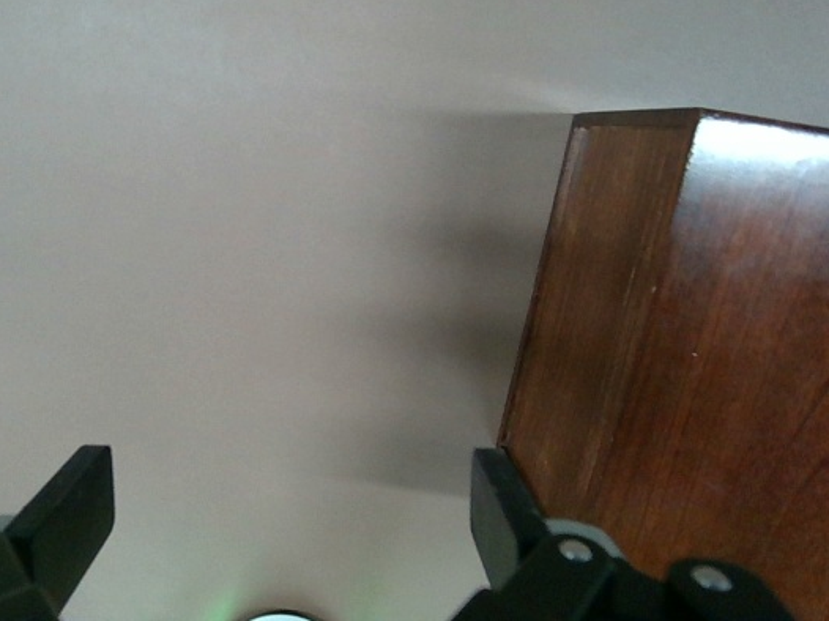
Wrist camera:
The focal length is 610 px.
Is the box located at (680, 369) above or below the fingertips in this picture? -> above
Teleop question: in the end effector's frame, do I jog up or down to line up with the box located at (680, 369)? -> down
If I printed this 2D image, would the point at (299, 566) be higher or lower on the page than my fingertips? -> lower
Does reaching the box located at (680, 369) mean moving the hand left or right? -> right
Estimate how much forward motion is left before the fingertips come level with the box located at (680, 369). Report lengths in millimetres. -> 226 millimetres
